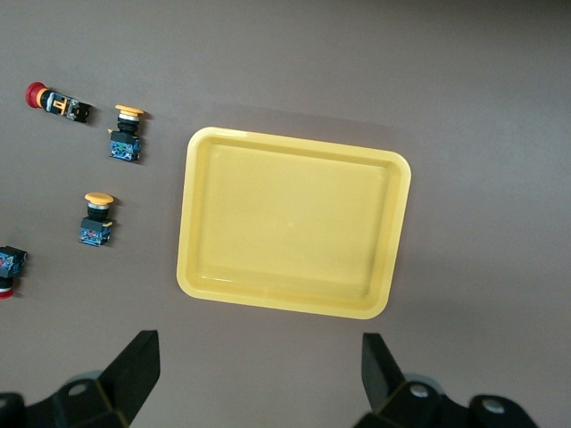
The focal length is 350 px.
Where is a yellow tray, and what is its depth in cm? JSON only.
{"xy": [292, 220], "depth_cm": 55.0}
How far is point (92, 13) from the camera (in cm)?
50.2
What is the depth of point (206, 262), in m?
0.563
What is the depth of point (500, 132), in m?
0.524
